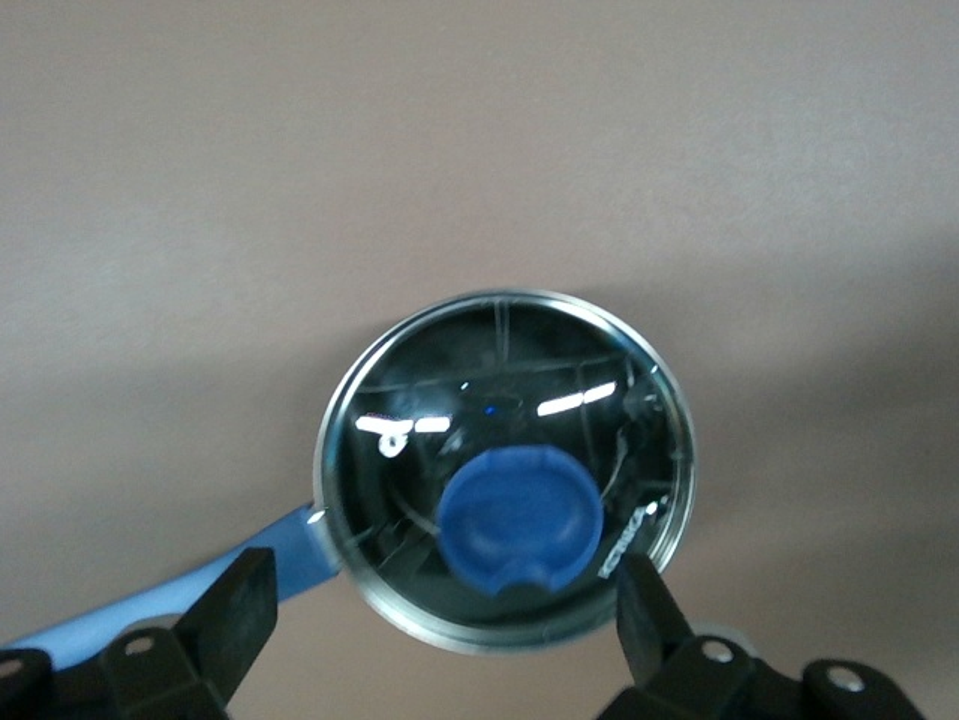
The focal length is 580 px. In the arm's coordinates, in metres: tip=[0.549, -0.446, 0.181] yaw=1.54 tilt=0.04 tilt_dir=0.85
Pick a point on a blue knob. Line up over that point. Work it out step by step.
Blue knob: pixel (523, 518)
Where the gripper would land: (452, 523)
Offset right in the image: about 0.027 m
Offset up in the image: about 0.001 m
Image right, in the arm's axes = (cos(yaw), sin(yaw)) = (cos(1.54), sin(1.54)) = (0.031, 1.000)
Image up, in the arm's axes = (-sin(yaw), cos(yaw)) = (-1.000, 0.031)
Move = offset right * image right + offset up * image up = 0.027 * (0.031, 1.000) + 0.001 * (-1.000, 0.031) = (0.000, 0.027) m
Goal = tip + move = (0.549, -0.446) + (0.000, 0.027) = (0.549, -0.419) m
Distance to move = sqrt(0.000^2 + 0.027^2) = 0.027 m
Lined up before the move (within 0.02 m)? 0.027 >= 0.02, so no
